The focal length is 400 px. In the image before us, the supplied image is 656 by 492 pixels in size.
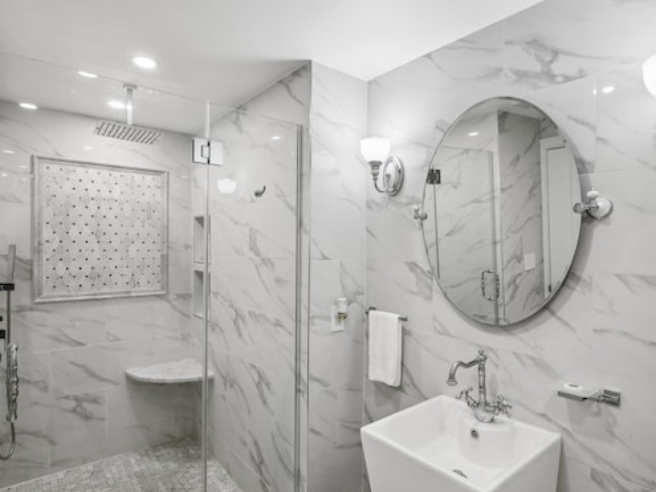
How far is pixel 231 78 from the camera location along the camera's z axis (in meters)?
2.31

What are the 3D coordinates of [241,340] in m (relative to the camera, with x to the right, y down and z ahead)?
(-0.44, 0.48, 2.08)

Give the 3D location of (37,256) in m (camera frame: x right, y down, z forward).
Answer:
(-1.08, 0.04, 1.56)

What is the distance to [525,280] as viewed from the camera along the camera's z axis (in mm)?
1595

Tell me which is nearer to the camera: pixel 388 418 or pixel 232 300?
pixel 388 418

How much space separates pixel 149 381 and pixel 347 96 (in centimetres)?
176

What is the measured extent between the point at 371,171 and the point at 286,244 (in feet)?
1.99

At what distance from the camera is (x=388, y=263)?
2.22 metres

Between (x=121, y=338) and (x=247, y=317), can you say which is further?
(x=247, y=317)

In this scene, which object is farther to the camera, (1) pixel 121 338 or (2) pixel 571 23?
(1) pixel 121 338

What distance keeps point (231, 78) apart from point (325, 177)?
0.79 metres

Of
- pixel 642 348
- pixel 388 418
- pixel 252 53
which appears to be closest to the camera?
pixel 642 348

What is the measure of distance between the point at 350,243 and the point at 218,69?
3.86ft

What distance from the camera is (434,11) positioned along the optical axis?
5.45 ft

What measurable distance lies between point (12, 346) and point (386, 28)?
6.46 ft

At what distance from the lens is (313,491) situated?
2112mm

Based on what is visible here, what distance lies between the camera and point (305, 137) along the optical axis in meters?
2.16

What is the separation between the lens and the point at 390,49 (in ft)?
6.50

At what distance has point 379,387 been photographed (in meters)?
2.25

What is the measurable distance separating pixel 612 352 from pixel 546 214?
0.54 meters

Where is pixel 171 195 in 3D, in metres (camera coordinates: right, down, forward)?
(-0.69, -0.22, 1.83)

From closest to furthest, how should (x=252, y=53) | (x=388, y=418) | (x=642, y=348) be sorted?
(x=642, y=348)
(x=388, y=418)
(x=252, y=53)

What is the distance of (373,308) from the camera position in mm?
2283
